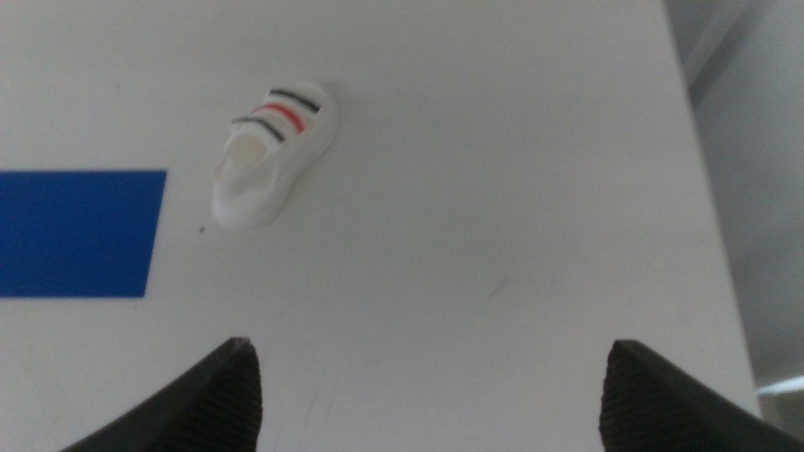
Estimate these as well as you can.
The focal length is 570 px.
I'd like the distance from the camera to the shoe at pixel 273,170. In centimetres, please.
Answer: 41.8 centimetres
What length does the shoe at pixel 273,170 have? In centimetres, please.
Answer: 14.0 centimetres
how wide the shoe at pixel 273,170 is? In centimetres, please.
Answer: 6.2 centimetres
